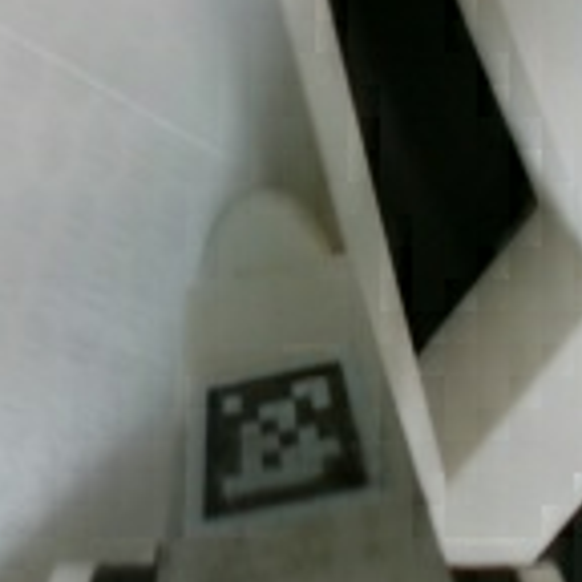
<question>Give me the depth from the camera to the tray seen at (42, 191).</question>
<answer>0.121 metres.</answer>
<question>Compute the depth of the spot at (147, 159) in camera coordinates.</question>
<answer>0.122 metres.</answer>
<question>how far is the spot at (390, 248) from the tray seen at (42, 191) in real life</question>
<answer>0.076 metres.</answer>
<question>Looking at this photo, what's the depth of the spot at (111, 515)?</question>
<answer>0.136 metres.</answer>
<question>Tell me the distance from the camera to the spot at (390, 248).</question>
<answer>0.147 metres.</answer>
